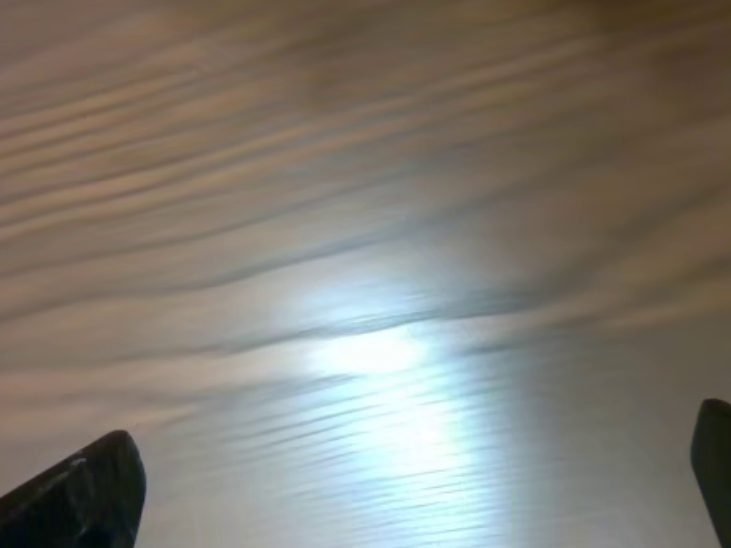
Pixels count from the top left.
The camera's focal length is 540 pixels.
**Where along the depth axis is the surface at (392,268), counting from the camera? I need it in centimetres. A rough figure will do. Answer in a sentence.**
Relative to the camera, the surface at (392,268) sits at a depth of 17 cm.

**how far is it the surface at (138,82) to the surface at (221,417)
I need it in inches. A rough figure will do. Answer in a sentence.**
The direct distance between the surface at (138,82) and the surface at (221,417) works out to 5 in.

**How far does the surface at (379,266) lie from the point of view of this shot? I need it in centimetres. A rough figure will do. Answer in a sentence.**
The surface at (379,266) has a depth from the camera of 17 cm.

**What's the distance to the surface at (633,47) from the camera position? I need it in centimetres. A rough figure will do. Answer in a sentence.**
Seen from the camera, the surface at (633,47) lies at a depth of 14 cm.

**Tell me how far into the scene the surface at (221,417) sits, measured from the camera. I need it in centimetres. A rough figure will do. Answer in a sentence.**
The surface at (221,417) has a depth from the camera of 21 cm.

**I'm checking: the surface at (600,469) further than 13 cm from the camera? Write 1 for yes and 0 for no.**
1

